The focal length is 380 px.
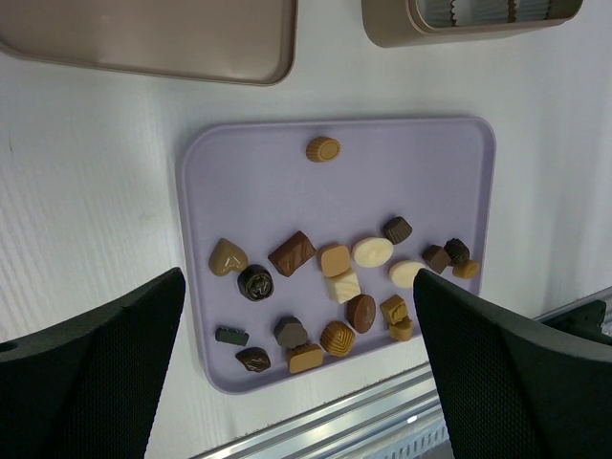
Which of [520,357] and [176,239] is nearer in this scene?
[520,357]

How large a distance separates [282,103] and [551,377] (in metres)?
0.255

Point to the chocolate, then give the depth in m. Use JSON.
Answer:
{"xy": [292, 252], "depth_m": 0.300}

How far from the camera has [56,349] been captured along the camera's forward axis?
7.4 centimetres

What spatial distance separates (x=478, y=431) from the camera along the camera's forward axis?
0.096 m

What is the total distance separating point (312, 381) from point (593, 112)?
456mm

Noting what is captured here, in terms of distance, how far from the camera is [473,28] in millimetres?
278

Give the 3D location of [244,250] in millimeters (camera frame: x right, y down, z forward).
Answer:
(-49, 14, 296)

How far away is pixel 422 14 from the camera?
11.76 inches

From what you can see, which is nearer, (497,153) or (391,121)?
(391,121)

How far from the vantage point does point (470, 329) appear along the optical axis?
0.328 ft

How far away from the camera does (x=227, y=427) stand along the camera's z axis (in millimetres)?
333

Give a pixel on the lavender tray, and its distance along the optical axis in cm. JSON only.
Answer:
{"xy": [249, 182], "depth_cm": 28.5}

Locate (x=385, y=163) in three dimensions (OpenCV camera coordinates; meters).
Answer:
(0.070, -0.060, 0.334)

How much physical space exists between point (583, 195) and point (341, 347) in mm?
390

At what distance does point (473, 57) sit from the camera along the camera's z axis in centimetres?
35.1

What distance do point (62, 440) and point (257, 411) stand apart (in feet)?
0.971

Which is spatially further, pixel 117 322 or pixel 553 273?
pixel 553 273

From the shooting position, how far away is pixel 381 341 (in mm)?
378
